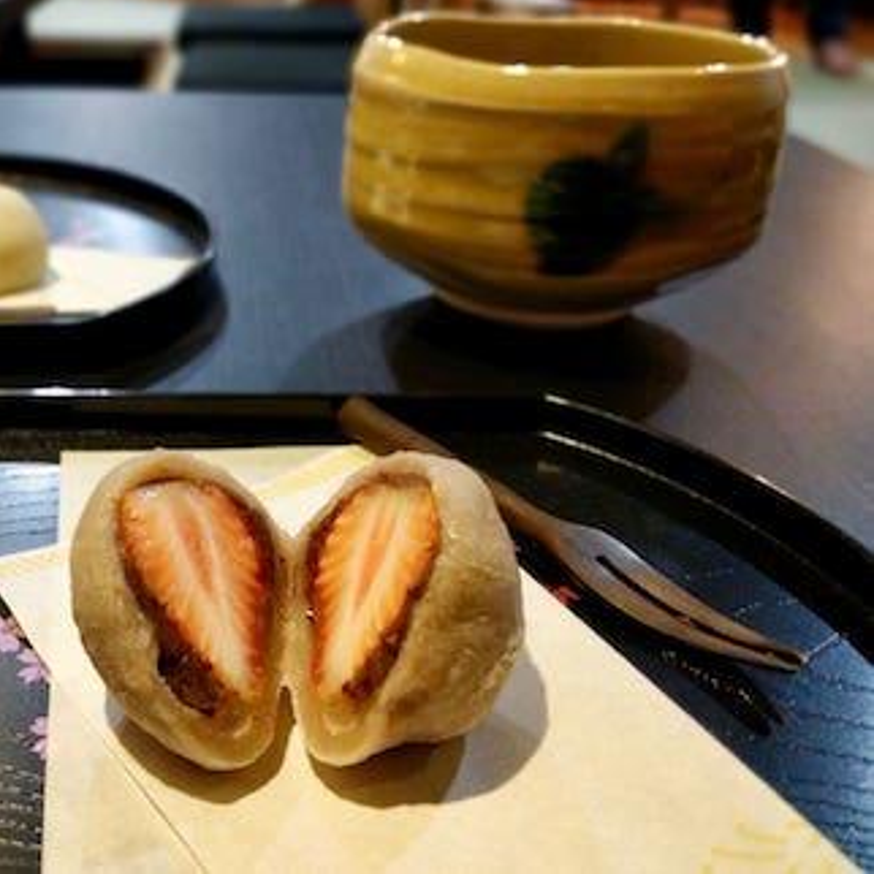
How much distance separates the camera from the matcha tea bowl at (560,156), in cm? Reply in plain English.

The matcha tea bowl at (560,156) sits about 42.4 cm away.

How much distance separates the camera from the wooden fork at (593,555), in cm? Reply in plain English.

The wooden fork at (593,555) sits about 37.5 cm away.

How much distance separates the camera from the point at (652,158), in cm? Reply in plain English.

The point at (652,158) sits about 42.3 cm away.

